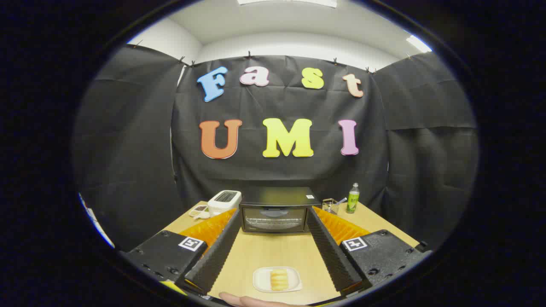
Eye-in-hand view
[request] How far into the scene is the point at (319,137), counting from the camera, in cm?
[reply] Looks like 94.1 centimetres.
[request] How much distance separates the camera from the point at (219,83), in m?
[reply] It's 0.911 metres away.
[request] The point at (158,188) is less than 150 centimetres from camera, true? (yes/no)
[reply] Yes
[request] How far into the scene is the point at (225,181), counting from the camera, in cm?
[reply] It's 88.6 centimetres away.
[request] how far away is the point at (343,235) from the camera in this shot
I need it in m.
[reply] That's 0.084 metres.
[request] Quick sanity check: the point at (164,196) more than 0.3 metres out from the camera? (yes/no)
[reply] Yes
